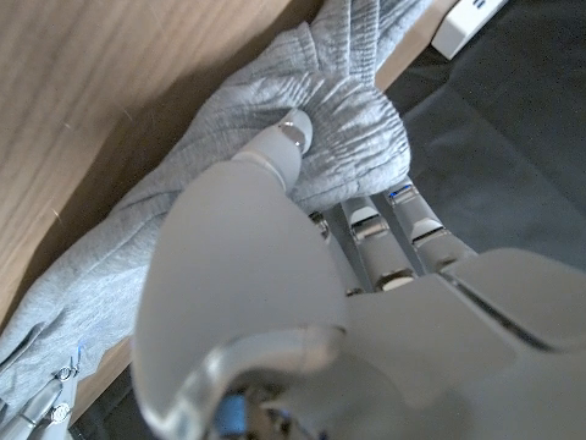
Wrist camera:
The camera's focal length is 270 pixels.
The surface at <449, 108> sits 522 millimetres from the camera.
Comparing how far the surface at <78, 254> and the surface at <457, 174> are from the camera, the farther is the surface at <457, 174>.
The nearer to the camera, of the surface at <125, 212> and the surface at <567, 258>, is the surface at <125, 212>.
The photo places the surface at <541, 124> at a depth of 495 millimetres.
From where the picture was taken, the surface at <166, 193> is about 127 millimetres away.
